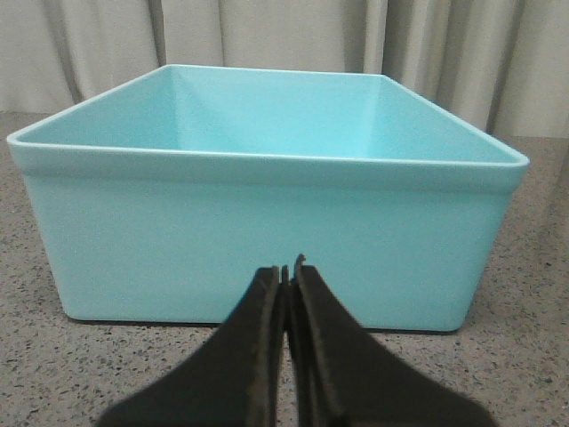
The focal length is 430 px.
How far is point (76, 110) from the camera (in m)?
0.257
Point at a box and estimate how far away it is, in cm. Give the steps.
Position in the image: (188, 178)
Edge pixels: (27, 189), (508, 204)
Span in the image = sqrt((508 - 27)**2 + (204 - 189)**2) = 481 px
Real span ~ 22.0 cm
Depth = focal length * real span / span in the image = 430 * 22.0 / 481 = 19.7 cm
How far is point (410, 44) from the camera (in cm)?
65.7
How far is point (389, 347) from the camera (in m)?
0.229
